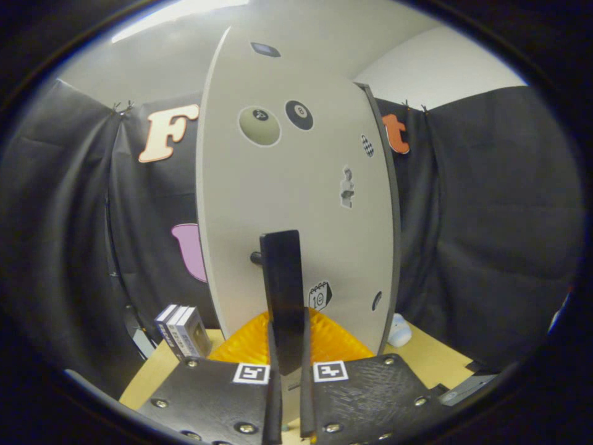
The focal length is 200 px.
need distance the table at <431, 358> to the point at <183, 169>
Roughly is fine. Say it as you would aloud. -> one hundred thirty-two centimetres
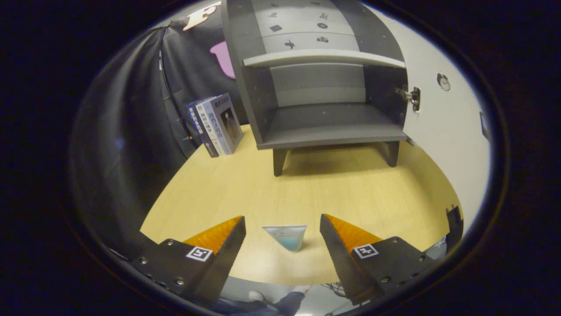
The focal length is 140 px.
need distance the wooden table at <263, 188> to the small grey cabinet at <315, 109>
Roughly is fine. Say it as you would aloud. -> thirty-five centimetres
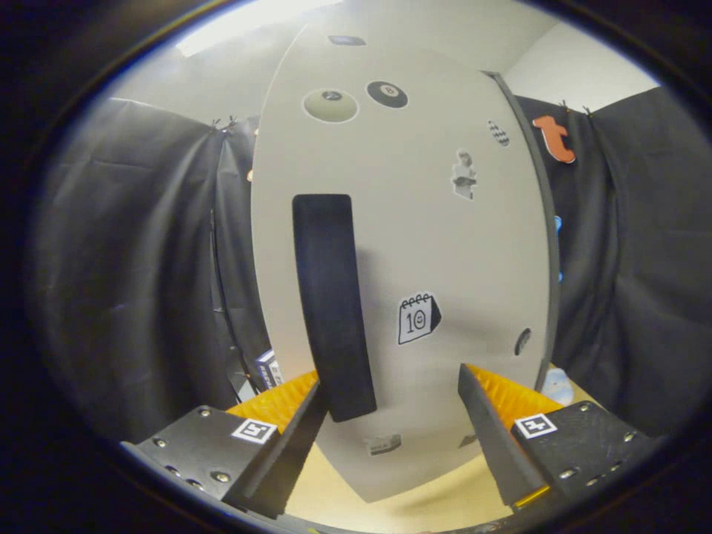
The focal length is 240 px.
need distance the point at <292, 423> to the point at <196, 311>
Roughly is fine. Say it as you would aloud. -> ninety-eight centimetres
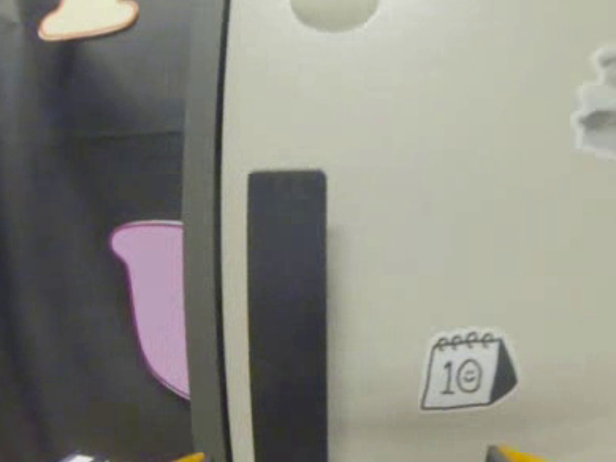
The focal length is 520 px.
need distance the point at <236, 103> to the shut cabinet door at <564, 269>
Roughly is fine. Say it as you would aloud. -> seventeen centimetres
